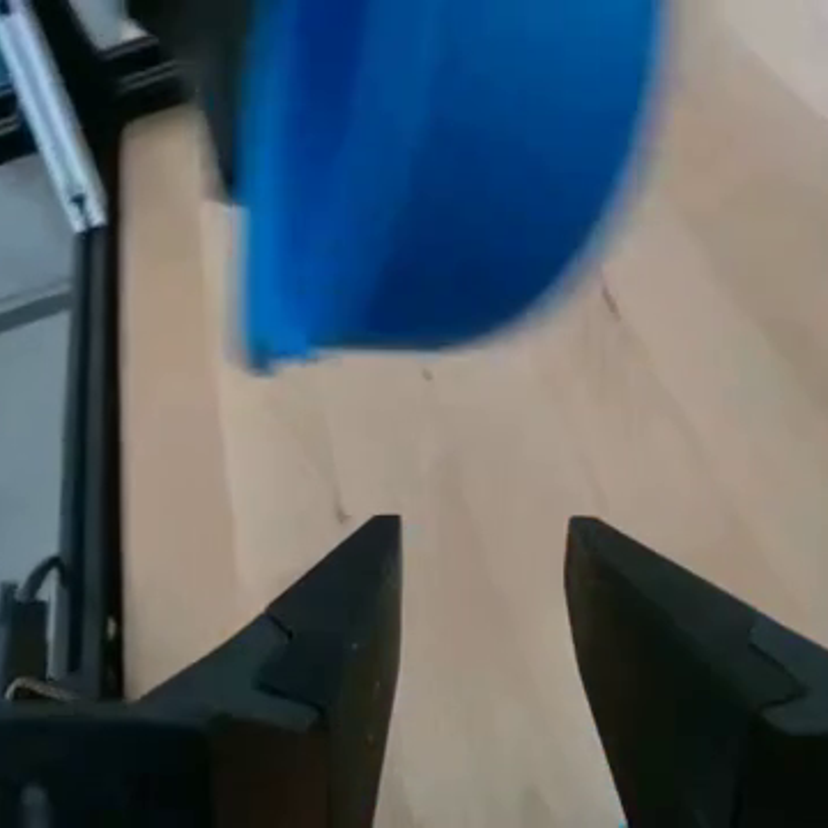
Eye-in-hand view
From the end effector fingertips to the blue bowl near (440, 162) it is 5 centimetres.
